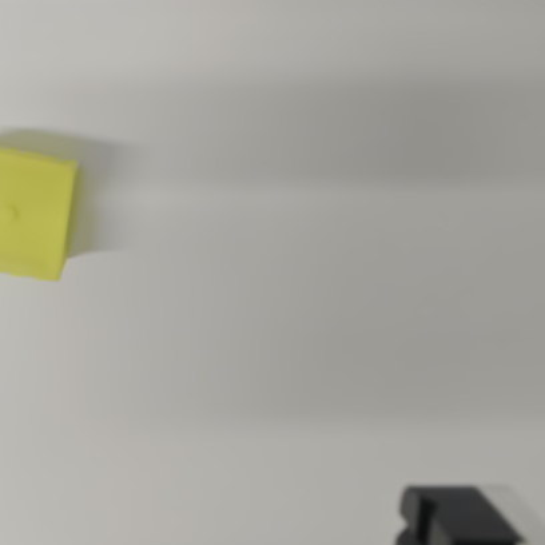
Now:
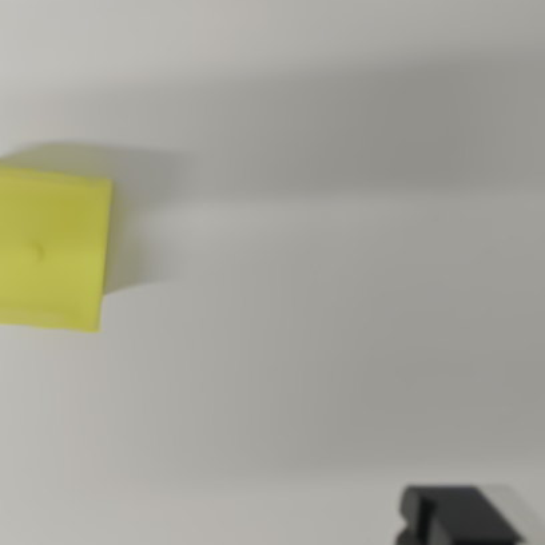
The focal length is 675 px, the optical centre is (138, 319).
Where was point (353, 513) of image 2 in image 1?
[267, 454]
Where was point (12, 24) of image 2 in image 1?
[4, 28]
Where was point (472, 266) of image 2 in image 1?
[370, 251]
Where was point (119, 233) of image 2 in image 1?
[83, 205]
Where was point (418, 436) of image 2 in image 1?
[323, 390]
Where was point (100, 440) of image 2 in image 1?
[59, 380]
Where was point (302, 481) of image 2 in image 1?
[226, 424]
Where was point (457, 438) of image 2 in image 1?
[355, 394]
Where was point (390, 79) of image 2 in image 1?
[309, 93]
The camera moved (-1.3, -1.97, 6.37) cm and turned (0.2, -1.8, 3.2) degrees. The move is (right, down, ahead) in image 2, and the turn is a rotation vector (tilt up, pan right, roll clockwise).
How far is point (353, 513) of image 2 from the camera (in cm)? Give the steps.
Match in image 1: (267, 454)
Lens distortion: small
With the camera's turn undone = (267, 454) rotated by (-0.2, 1.8, -3.2) degrees = (297, 449)
Disparity in y = 449 - 513 = -64 px
Pixels from centre = 449 - 319 = 130 px
Depth = (focal length × move down - pixels from centre × move ahead) / disparity = (675 × (-1.97) - 130 × 6.37) / (-64) = (-1329.75 - 828.1) / (-64) = -2157.85 / (-64) = 33.7 cm
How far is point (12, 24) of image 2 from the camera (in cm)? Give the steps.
Match in image 1: (4, 28)
Lens distortion: small
With the camera's turn undone = (4, 28) rotated by (-0.2, 1.8, -3.2) degrees = (10, 40)
Disparity in y = 40 - 24 = 16 px
Pixels from centre = 40 - 319 = -279 px
Depth = (focal length × move down - pixels from centre × move ahead) / disparity = (675 × (-1.97) - (-279) × 6.37) / 16 = (-1329.75 - (-1777.23)) / 16 = 447.48 / 16 = 28.0 cm
